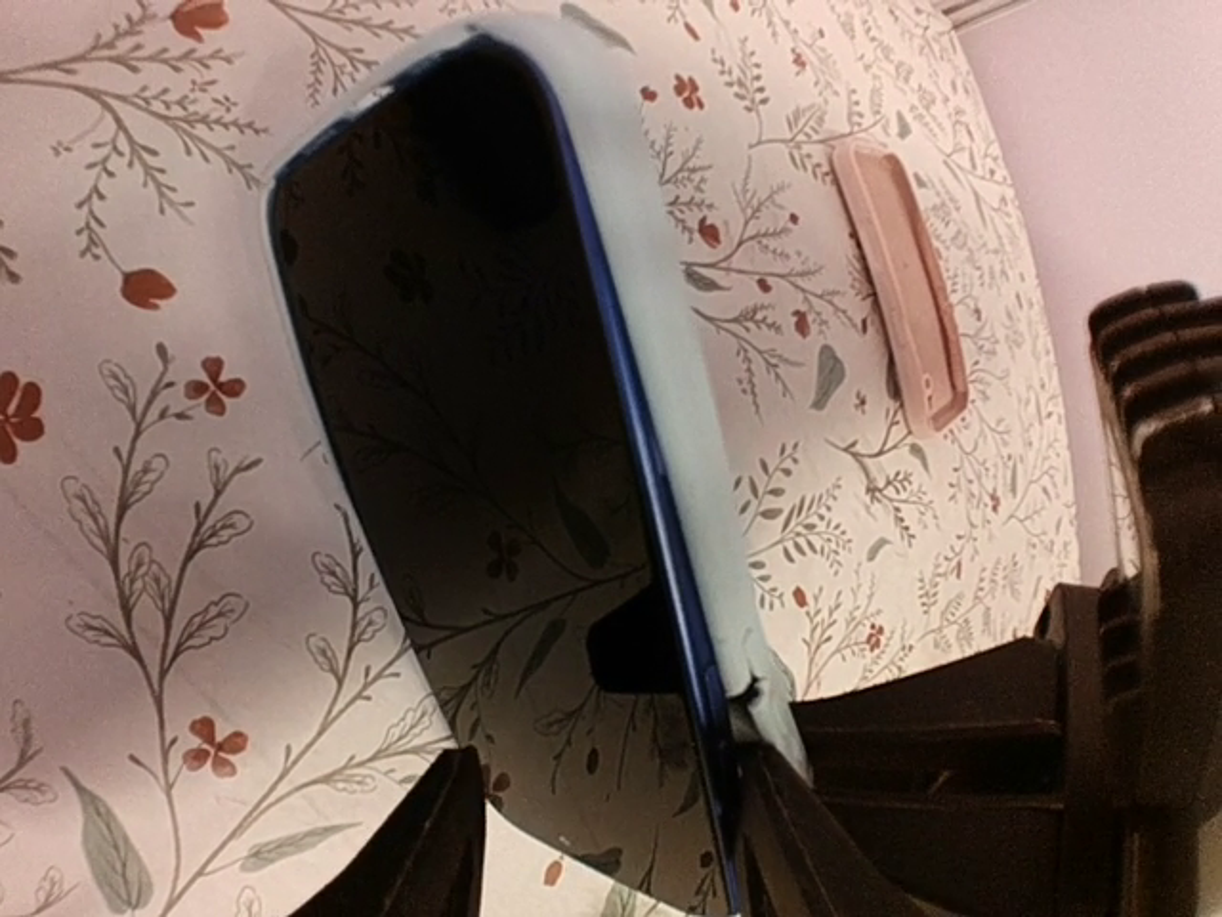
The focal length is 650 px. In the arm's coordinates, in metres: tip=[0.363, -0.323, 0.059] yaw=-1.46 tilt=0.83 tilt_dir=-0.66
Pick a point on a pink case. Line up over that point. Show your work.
Pink case: at (919, 348)
Going straight down, the gripper lands at: (543, 747)
Error right in the image ≈ 0.246 m
Error up in the image ≈ 0.126 m
Image right, in the arm's axes = (cos(yaw), sin(yaw)) = (cos(-1.46), sin(-1.46)) = (0.111, -0.994)
Image up, in the arm's axes = (-sin(yaw), cos(yaw)) = (0.994, 0.111)
Move = error right · image right + error up · image up = 0.246 · (0.111, -0.994) + 0.126 · (0.994, 0.111) = (0.153, -0.231) m
Target = tip + move = (0.363, -0.323) + (0.153, -0.231) = (0.516, -0.554) m
Length of the move = √(0.153² + (-0.231)²) = 0.277 m
Lined up before the move (within 0.02 m)? 0.277 ≥ 0.02, so no
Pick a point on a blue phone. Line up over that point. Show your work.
Blue phone: at (554, 644)
Going straight down, the gripper lands at: (543, 747)
Error right in the image ≈ -0.006 m
Error up in the image ≈ 0.022 m
Image right, in the arm's axes = (cos(yaw), sin(yaw)) = (cos(-1.46), sin(-1.46)) = (0.111, -0.994)
Image up, in the arm's axes = (-sin(yaw), cos(yaw)) = (0.994, 0.111)
Move = error right · image right + error up · image up = -0.006 · (0.111, -0.994) + 0.022 · (0.994, 0.111) = (0.021, 0.008) m
Target = tip + move = (0.363, -0.323) + (0.021, 0.008) = (0.384, -0.315) m
Length of the move = √(0.021² + 0.008²) = 0.022 m
Lined up before the move (within 0.02 m)? 0.022 ≥ 0.02, so no
